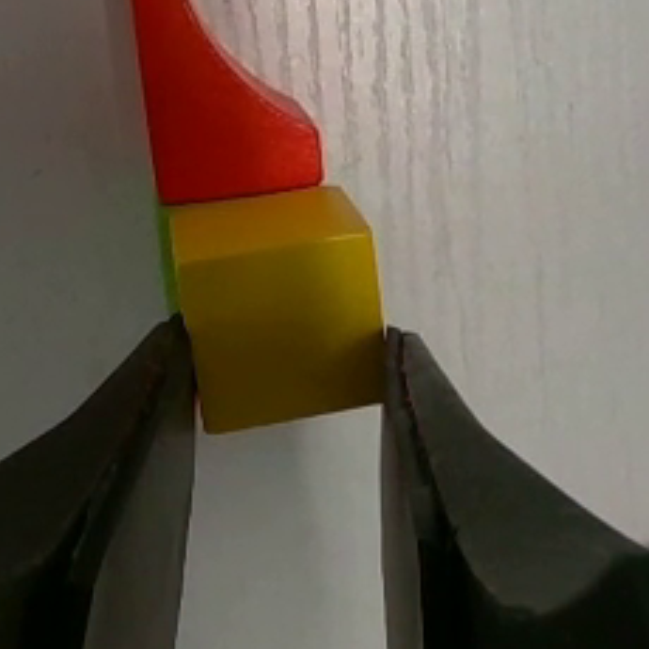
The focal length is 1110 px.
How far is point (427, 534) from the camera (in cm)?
8.4
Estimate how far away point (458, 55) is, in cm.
18.6
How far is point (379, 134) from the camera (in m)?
0.187
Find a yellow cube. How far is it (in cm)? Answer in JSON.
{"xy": [277, 297], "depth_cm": 14.1}
